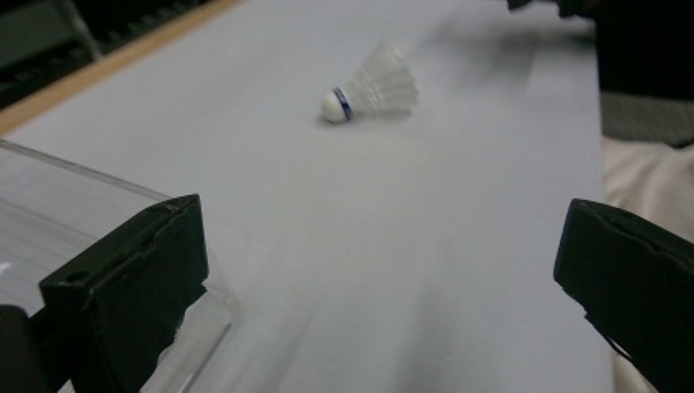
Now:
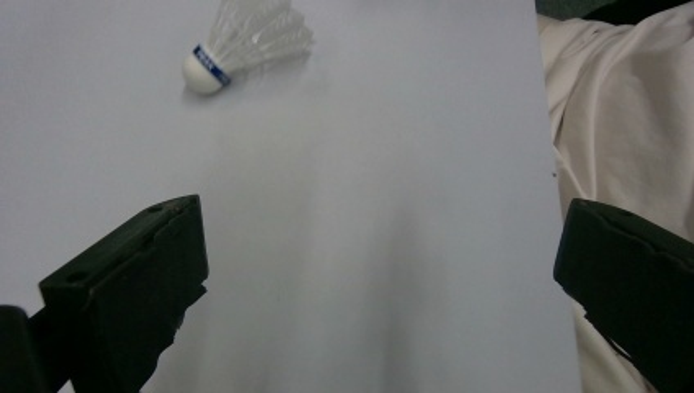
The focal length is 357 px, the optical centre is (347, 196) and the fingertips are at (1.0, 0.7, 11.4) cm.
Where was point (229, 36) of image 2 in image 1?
[359, 84]
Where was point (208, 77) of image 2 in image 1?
[338, 108]
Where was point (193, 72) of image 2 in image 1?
[329, 103]
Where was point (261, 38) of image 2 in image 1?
[381, 89]
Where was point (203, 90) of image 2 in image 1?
[331, 118]
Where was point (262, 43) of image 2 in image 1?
[381, 93]
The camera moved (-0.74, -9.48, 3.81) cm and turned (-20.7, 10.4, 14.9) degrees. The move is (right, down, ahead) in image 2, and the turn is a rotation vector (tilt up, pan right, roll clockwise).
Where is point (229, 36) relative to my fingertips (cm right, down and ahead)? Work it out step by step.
In image 1: (359, 84)
Lens distortion: small
Without the rotation = (359, 84) rotated by (20.7, -10.4, -14.9) degrees = (233, -77)
Parallax in y = -77 − 36 = -113 px
Pixels from centre = -77 − 196 = -273 px
Depth = (focal length × move down − pixels from centre × move ahead) / parallax = (357 × (-9.48) − (-273) × 3.81) / (-113) = (-3384.36 − (-1040.13)) / (-113) = -2344.23 / (-113) = 20.7 cm
Right of the camera = (x − centre x) × depth / focal length = (229 − 347) × 20.7 / 357 = -6.8 cm
Down from the camera = (y − centre y) × depth / focal length = (36 − 196) × 20.7 / 357 = -9.3 cm
Offset = (right, down, depth) − fingertips = (-6.8, -9.3, 20.7) − (1.0, 0.7, 11.4) = (-7.8, -10.0, 9.3) cm
Is that point where the fingertips would close? no
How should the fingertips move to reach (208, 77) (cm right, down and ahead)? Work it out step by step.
In image 1: (338, 108)
Lens distortion: small
Without the rotation = (338, 108) rotated by (20.7, -10.4, -14.9) degrees = (218, -38)
Parallax in y = -38 − 77 = -115 px
Pixels from centre = -38 − 196 = -234 px
Depth = (focal length × move down − pixels from centre × move ahead) / parallax = (357 × (-9.48) − (-234) × 3.81) / (-115) = (-3384.36 − (-891.54)) / (-115) = -2492.82 / (-115) = 21.7 cm
Right of the camera = (x − centre x) × depth / focal length = (208 − 347) × 21.7 / 357 = -8.4 cm
Down from the camera = (y − centre y) × depth / focal length = (77 − 196) × 21.7 / 357 = -7.2 cm
Offset = (right, down, depth) − fingertips = (-8.4, -7.2, 21.7) − (1.0, 0.7, 11.4) = (-9.4, -7.9, 10.3) cm
Is that point where the fingertips would close? no
